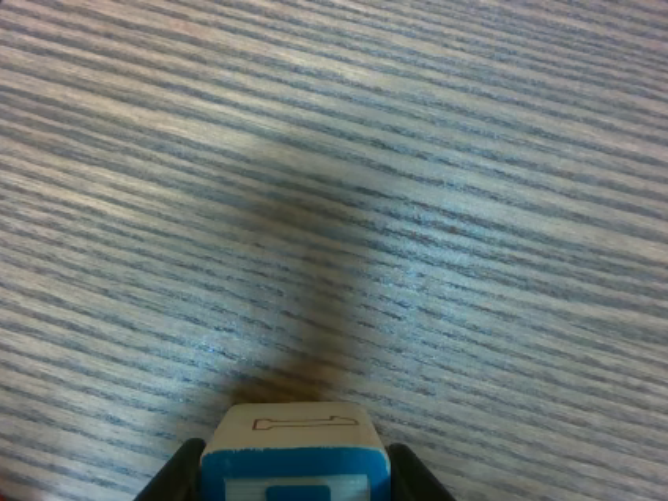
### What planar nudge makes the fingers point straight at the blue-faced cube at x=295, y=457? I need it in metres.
left 0.002 m; up 0.015 m

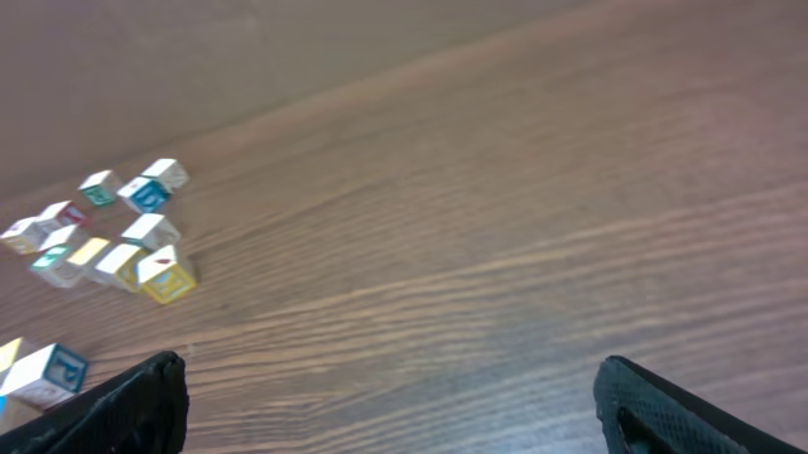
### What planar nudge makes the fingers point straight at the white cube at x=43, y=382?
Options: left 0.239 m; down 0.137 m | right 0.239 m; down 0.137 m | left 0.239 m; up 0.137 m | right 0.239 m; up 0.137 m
left 0.239 m; down 0.137 m

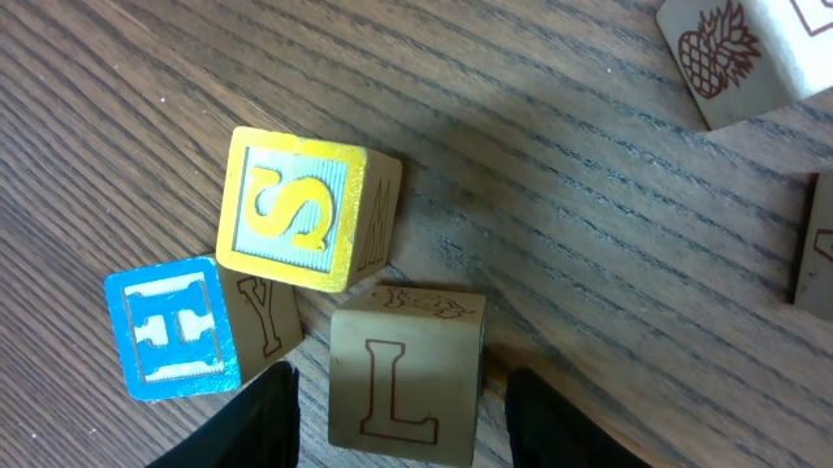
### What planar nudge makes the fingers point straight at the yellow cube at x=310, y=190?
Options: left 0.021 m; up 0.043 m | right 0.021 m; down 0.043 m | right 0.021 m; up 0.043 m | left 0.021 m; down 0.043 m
left 0.021 m; up 0.043 m

